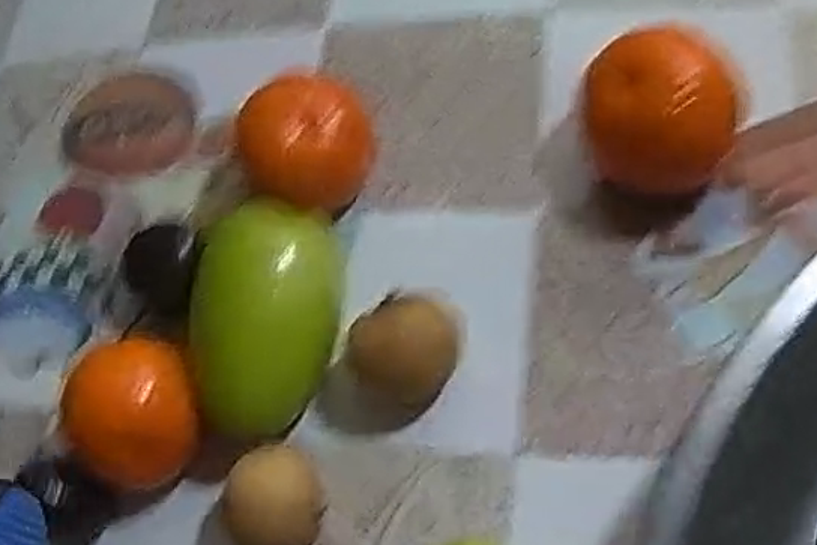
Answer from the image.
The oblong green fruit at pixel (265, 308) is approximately 3.5 cm in width.
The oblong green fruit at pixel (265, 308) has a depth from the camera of 20.6 cm.
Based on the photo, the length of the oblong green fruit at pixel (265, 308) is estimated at 5.5 cm.
